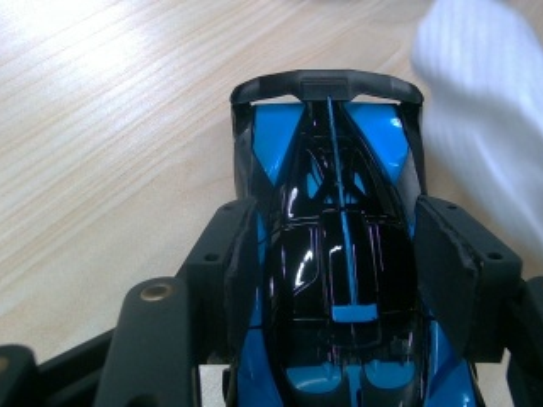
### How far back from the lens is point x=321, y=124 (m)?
0.127 metres

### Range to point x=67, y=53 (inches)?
7.6 inches

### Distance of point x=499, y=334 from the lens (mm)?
64 millimetres

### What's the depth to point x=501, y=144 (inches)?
4.1 inches

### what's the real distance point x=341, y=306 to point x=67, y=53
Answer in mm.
186 millimetres

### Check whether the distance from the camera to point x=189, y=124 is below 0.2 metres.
yes

